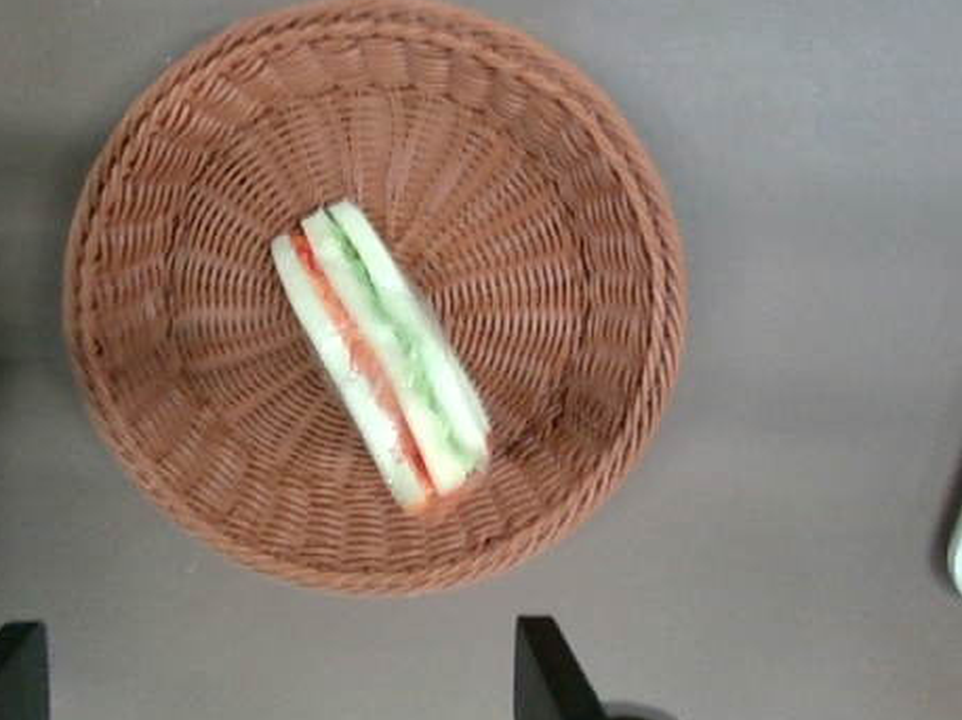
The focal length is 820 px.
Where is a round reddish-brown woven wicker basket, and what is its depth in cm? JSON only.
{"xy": [190, 198], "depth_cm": 41.2}
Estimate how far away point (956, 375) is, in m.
0.45
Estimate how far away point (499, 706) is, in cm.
51.1
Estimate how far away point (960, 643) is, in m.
0.50
